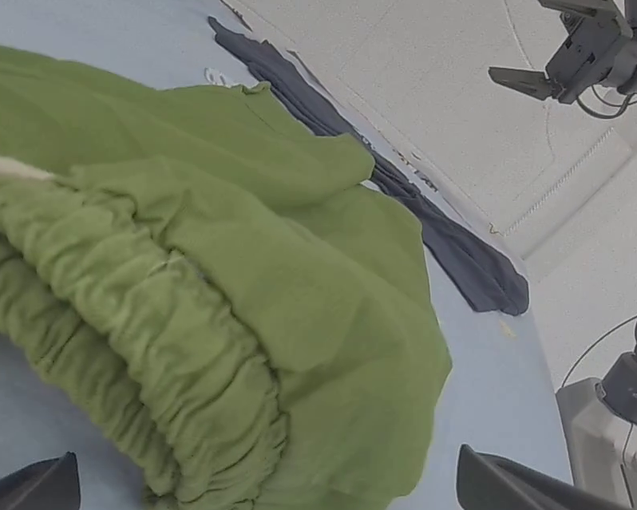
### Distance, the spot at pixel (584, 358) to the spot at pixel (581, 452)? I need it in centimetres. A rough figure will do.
Roughly 57cm.

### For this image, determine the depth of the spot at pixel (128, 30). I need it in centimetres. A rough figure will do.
Roughly 39cm.

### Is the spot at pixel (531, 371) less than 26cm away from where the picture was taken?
No.

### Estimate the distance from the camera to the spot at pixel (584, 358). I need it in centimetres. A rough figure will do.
Roughly 87cm.

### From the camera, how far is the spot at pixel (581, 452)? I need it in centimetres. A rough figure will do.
Roughly 40cm.

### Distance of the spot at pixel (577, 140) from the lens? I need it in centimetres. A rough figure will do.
Roughly 81cm.

